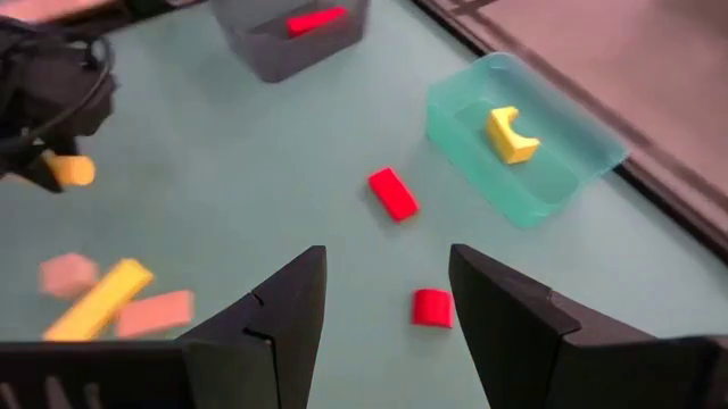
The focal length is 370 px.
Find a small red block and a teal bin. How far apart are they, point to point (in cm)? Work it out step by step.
Small red block: at (433, 300), depth ≈ 34.0 cm
Teal bin: at (552, 177), depth ≈ 42.9 cm
Gap in the image plane ≈ 19.6 cm
Depth gap = 42.9 - 34.0 = 8.9 cm
Total distance = √(gap in the image plane² + depth gap²) = √(19.6² + 8.9²) = 21.5 cm
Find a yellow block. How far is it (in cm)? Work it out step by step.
Location: (80, 325)
Edges: (86, 294), (111, 320)
Size in pixels = √((111 - 86)² + (320 - 294)²) = 36 px
Physical size ≈ 3.3 cm
Distance = focal length × physical size / size in pixels = 370 × 3.3 / 36 = 33.9 cm
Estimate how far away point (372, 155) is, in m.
0.44
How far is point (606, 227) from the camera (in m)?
0.40
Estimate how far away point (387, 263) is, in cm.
37.5
